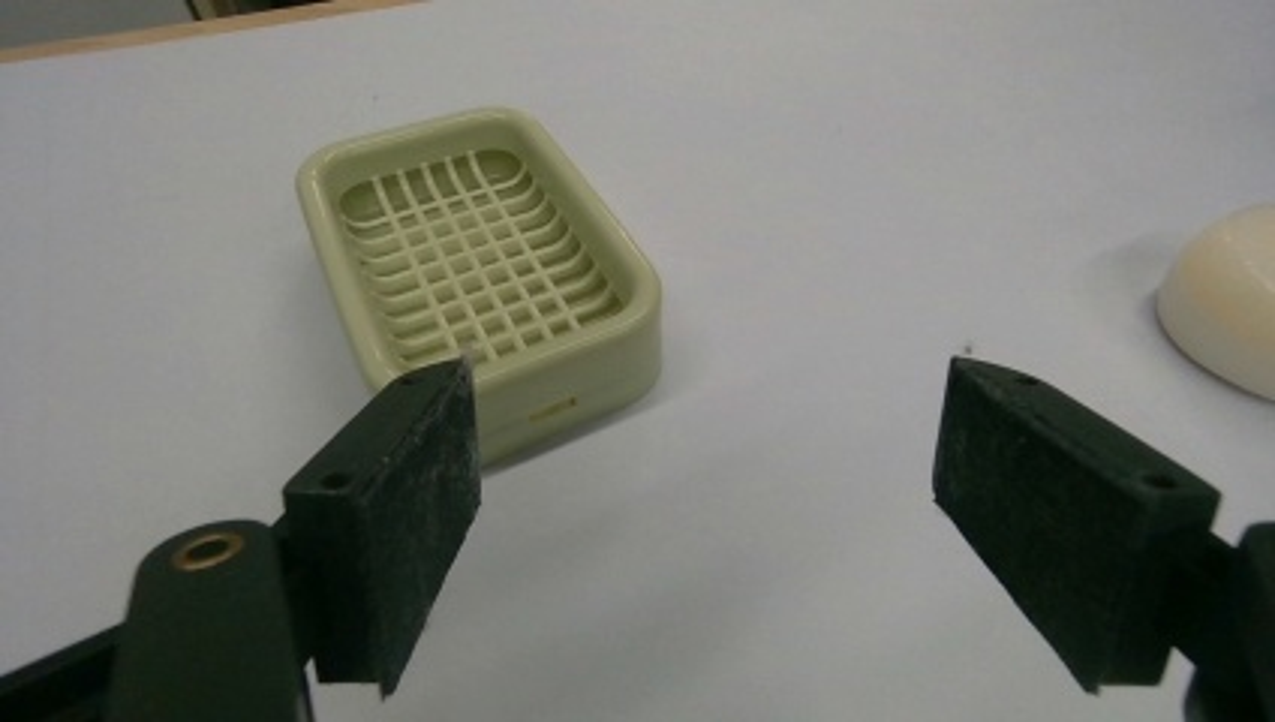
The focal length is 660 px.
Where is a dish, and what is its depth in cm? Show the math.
Position in the image: (482, 272)
Opposite edges: (345, 332), (616, 223)
Span in pixels = √((616 − 345)² + (332 − 223)²) = 292 px
Physical span ≈ 8.4 cm
Distance from the camera = focal length × physical span ÷ span in pixels = 660 × 8.4 ÷ 292 = 19.0 cm
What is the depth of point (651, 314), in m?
0.181
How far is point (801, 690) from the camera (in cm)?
15.0
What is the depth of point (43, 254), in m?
0.231
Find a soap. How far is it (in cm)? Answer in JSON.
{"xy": [1225, 302], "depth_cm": 20.0}
